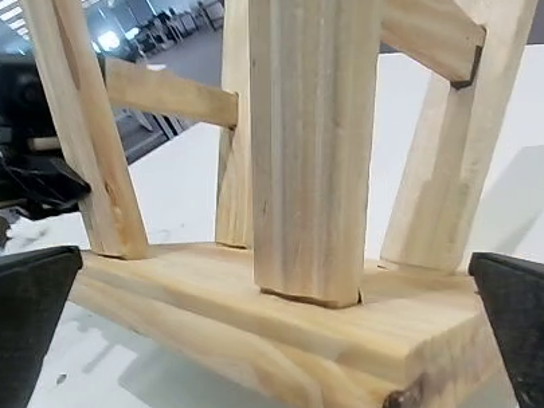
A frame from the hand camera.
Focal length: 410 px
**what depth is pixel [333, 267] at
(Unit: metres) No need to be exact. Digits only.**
0.13

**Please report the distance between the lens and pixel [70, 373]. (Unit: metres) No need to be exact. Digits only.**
0.31

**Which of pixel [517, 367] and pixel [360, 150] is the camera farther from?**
pixel [360, 150]

